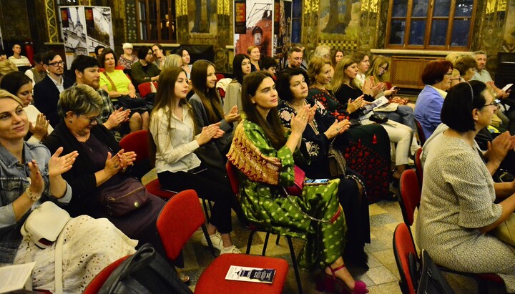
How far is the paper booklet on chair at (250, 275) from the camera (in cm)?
193.2
